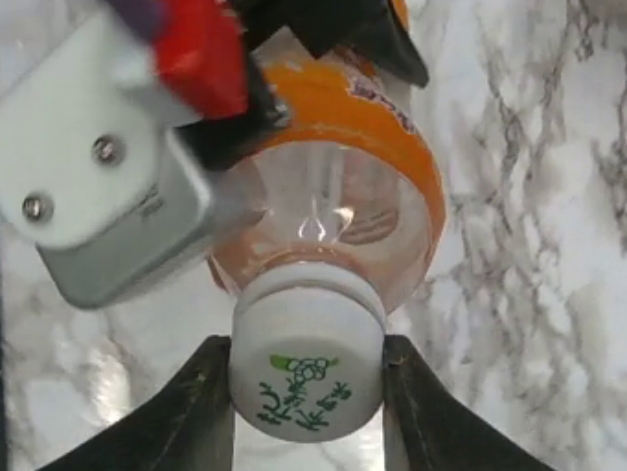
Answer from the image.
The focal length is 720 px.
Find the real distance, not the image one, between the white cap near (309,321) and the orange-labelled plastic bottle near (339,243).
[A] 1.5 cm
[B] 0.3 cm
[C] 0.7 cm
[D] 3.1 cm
[D]

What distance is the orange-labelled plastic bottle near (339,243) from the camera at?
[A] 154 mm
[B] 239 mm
[A]

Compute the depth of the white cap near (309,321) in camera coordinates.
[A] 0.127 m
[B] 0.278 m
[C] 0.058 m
[A]

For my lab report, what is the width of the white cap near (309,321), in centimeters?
2.7 cm

